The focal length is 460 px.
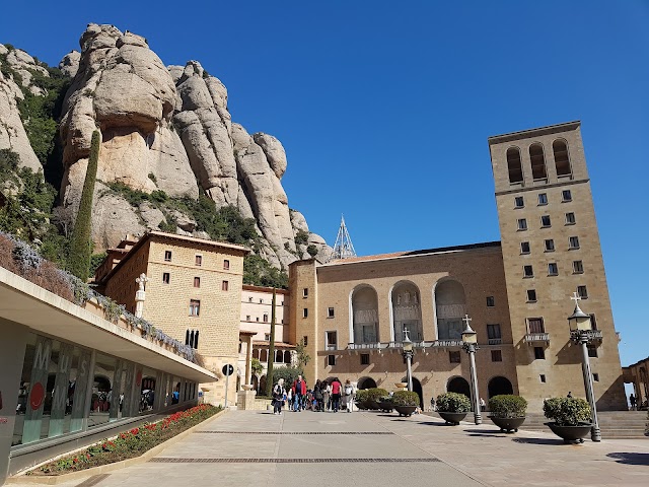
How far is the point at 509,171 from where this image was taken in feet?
170

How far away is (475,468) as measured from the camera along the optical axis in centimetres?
898

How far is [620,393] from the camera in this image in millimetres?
40500

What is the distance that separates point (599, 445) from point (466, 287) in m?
39.0

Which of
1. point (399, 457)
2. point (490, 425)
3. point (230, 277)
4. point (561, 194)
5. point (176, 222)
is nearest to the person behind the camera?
point (399, 457)

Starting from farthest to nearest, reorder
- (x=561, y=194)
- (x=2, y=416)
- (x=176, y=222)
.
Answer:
(x=176, y=222), (x=561, y=194), (x=2, y=416)

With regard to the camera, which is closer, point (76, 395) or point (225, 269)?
point (76, 395)

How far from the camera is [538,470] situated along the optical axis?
8.71m

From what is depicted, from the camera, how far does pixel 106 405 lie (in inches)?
500

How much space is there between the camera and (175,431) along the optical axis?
13.3m

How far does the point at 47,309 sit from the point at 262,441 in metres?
7.80

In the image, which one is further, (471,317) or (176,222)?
(176,222)

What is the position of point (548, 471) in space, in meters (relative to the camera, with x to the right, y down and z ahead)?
(4.19, 4.26, 8.62)

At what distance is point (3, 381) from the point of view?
7.53m

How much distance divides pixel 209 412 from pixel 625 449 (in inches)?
645

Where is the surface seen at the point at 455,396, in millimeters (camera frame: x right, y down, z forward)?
(5129, 5960, 17969)

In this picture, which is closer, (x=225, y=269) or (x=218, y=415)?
(x=218, y=415)

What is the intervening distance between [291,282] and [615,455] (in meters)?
49.9

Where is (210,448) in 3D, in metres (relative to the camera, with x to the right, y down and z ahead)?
(-2.88, 5.19, 11.62)

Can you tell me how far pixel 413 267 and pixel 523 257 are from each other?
11970 millimetres

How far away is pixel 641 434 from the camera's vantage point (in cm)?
2098

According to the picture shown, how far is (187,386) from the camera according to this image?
88.3 feet

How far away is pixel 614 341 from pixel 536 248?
35.9 feet
